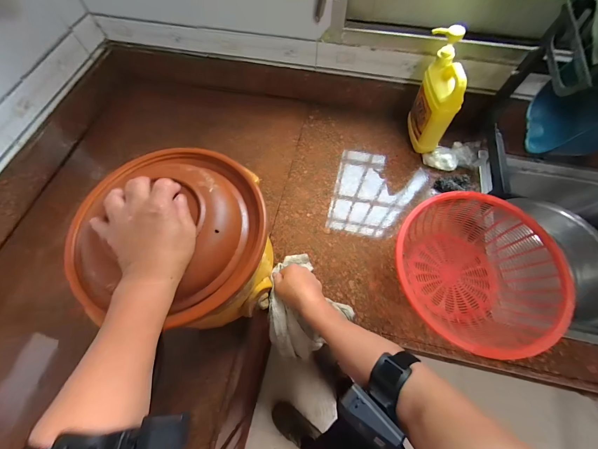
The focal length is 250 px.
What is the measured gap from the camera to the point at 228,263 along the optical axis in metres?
0.326

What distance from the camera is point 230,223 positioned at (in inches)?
13.33

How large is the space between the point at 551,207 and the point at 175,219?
972 mm

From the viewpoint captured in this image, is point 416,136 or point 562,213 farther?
point 562,213

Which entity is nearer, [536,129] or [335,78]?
[536,129]

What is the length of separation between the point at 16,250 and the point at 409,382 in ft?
2.652

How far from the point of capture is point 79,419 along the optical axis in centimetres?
18.4

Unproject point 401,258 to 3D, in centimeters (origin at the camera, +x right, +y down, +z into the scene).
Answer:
(17.8, 5.9, 44.0)

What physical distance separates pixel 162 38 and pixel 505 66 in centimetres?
84.1

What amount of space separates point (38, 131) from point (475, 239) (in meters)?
1.010

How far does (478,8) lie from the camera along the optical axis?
1.773 ft

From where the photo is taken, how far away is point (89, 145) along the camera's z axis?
714 mm

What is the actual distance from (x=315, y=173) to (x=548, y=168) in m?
0.580

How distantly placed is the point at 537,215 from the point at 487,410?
4.200ft

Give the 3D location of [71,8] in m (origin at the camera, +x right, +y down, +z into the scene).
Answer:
(-0.547, -0.519, 0.610)

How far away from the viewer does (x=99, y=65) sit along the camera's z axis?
0.683 meters

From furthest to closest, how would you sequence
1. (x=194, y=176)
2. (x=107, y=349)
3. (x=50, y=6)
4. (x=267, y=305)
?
(x=50, y=6) → (x=267, y=305) → (x=194, y=176) → (x=107, y=349)

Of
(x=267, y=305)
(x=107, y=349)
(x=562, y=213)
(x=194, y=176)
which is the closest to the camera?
(x=107, y=349)

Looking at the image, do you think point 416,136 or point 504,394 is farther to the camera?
point 504,394

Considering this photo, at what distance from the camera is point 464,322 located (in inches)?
18.80

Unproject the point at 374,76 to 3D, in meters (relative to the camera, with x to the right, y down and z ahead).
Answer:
(0.187, -0.367, 0.632)

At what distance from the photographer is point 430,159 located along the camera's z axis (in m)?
0.621

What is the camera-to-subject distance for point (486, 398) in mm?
1434
